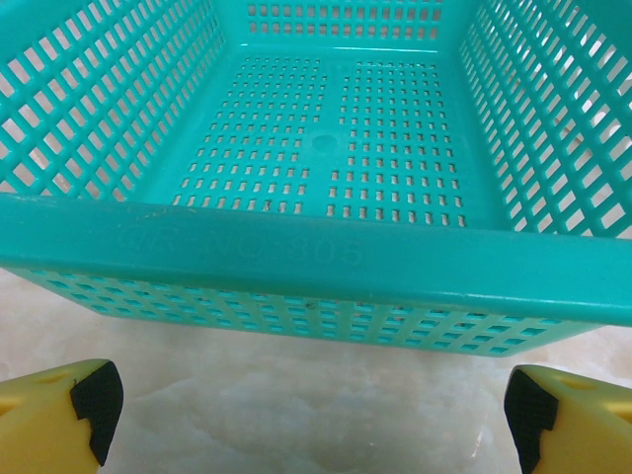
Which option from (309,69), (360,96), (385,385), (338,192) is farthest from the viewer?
(309,69)

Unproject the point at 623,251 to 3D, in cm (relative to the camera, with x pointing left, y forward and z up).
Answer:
(-5.4, 6.6, -0.2)

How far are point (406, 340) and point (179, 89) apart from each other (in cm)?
22.4

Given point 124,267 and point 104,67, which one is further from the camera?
point 104,67

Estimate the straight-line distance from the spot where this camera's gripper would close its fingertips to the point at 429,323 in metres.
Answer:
0.047

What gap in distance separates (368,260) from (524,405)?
0.178 ft

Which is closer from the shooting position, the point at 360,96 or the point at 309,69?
the point at 360,96

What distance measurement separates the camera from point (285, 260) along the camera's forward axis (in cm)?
7.0

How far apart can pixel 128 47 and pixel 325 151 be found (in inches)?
5.07

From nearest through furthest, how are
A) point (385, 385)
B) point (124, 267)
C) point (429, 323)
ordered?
point (124, 267) < point (429, 323) < point (385, 385)

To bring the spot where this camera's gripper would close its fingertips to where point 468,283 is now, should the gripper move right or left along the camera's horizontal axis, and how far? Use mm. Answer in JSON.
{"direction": "right", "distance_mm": 26}

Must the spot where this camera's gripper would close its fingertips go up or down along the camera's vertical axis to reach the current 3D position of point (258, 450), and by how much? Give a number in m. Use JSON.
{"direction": "down", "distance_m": 0.043}

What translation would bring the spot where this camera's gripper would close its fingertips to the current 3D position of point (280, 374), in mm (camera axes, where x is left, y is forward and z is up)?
(13, 67, -21)

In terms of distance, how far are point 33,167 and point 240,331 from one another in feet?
0.359

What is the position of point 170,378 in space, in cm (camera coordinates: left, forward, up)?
(5.8, 16.1, -5.8)

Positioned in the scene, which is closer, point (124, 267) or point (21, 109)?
point (124, 267)

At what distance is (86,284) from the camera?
0.416ft

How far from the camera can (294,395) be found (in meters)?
0.155

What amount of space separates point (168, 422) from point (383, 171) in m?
0.175

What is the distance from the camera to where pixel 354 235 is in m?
0.070

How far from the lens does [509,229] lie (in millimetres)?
195

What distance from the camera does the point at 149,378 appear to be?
0.528ft

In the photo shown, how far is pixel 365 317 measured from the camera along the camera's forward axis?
0.123m

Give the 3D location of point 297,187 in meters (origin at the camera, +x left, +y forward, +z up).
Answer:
(0.007, 0.231, 0.031)

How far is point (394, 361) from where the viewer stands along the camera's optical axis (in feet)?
0.536

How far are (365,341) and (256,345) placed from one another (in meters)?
0.048

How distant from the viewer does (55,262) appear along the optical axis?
0.074 m
